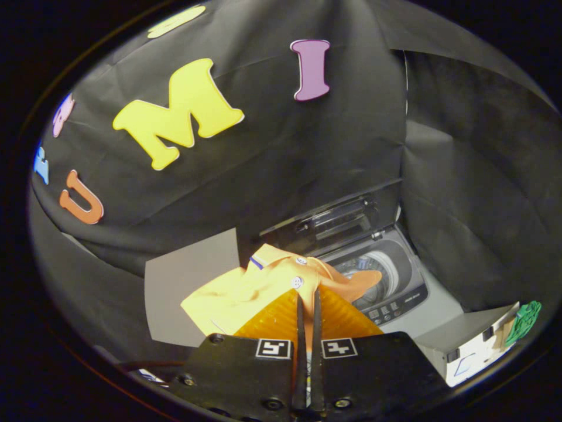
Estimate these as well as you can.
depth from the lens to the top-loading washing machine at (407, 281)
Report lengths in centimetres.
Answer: 42.3 cm
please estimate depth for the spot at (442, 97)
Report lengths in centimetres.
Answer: 30.2 cm
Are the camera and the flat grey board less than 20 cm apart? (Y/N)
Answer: N
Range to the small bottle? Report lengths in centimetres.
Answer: small bottle not found
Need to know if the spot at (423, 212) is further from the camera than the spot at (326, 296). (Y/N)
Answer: Y
